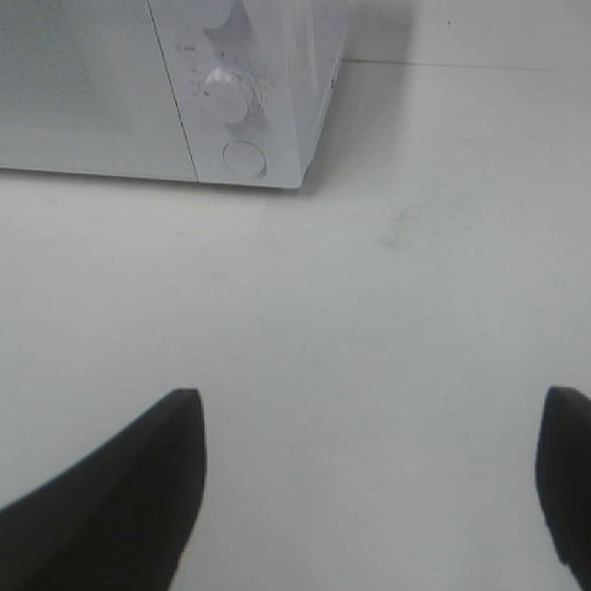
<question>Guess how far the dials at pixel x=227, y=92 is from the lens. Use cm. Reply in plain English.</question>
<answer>The camera sees the dials at pixel x=227, y=92 at a depth of 45.1cm.</answer>
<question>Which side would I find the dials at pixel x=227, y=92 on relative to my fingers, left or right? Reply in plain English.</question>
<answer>In this image, the dials at pixel x=227, y=92 sits on the gripper's left.</answer>
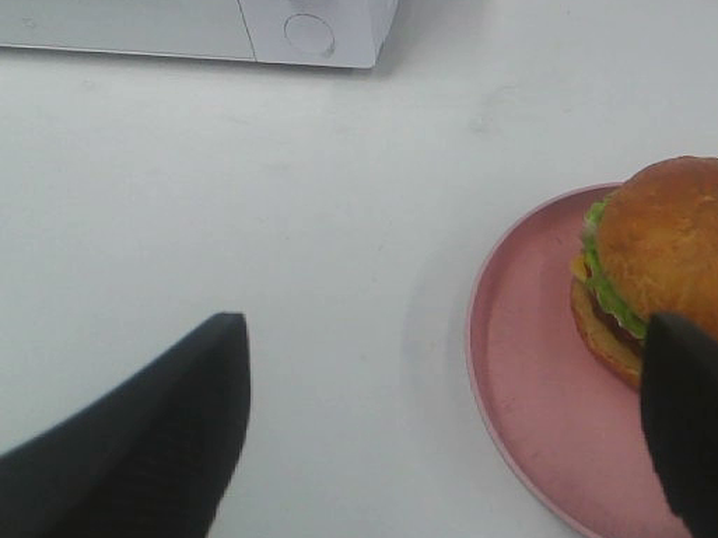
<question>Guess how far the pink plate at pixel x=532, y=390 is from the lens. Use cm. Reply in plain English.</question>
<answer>The camera sees the pink plate at pixel x=532, y=390 at a depth of 36.3cm.</answer>
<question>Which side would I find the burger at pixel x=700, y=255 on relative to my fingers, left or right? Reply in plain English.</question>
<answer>In this image, the burger at pixel x=700, y=255 sits on the gripper's right.</answer>
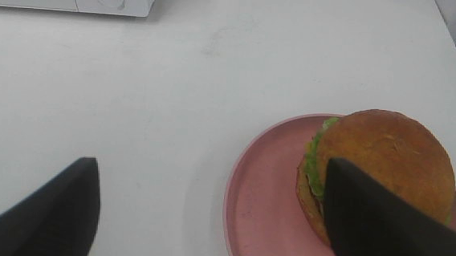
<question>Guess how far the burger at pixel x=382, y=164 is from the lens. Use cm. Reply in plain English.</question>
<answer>The camera sees the burger at pixel x=382, y=164 at a depth of 24.7cm.</answer>
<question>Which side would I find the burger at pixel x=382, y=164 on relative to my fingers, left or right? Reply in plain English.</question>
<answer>In this image, the burger at pixel x=382, y=164 sits on the gripper's right.</answer>
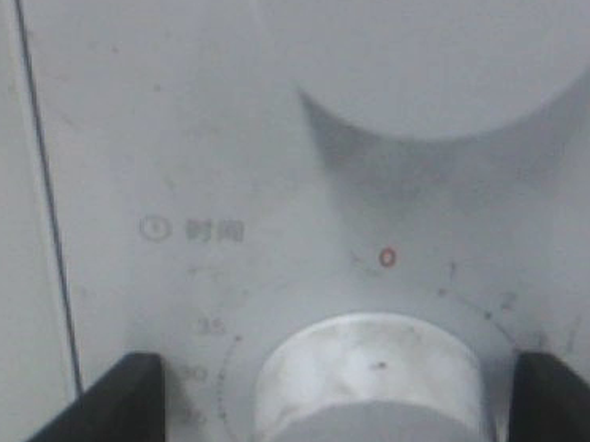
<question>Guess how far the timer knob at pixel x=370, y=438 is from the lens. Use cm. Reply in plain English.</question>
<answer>The camera sees the timer knob at pixel x=370, y=438 at a depth of 10.6cm.</answer>
